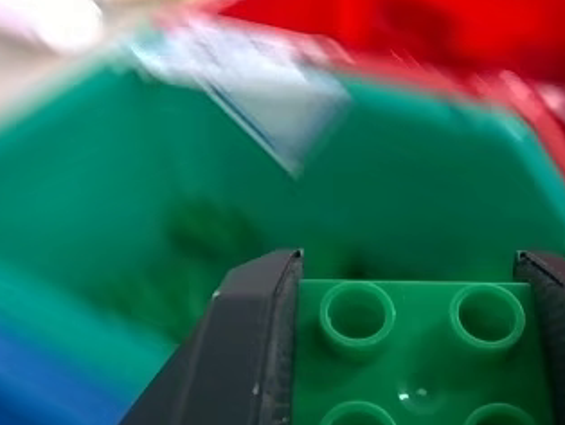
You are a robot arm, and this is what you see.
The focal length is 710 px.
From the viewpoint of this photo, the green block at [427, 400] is 7.8 centimeters away.
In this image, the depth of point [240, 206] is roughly 25.8 centimeters.
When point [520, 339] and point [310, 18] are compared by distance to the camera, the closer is point [520, 339].
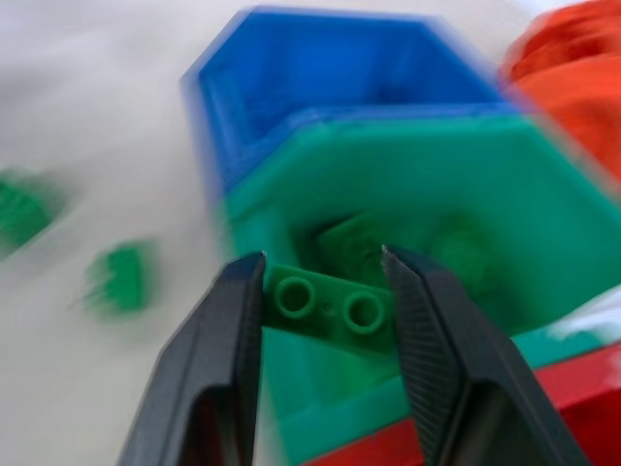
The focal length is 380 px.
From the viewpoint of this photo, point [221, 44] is 22.9 centimeters away.
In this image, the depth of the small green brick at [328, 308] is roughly 8.9 centimeters.
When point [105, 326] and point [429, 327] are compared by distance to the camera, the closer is point [429, 327].
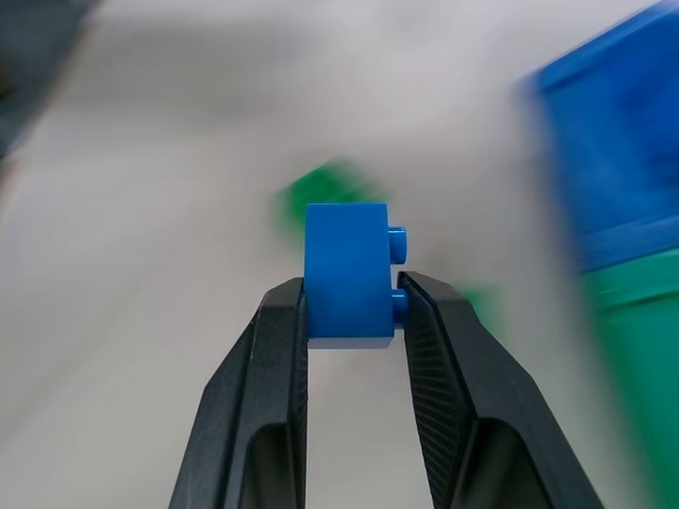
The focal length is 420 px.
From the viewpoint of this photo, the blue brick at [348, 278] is 9.3 centimeters away.
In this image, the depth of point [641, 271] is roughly 14.9 centimeters.
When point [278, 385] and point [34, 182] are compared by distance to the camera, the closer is point [278, 385].
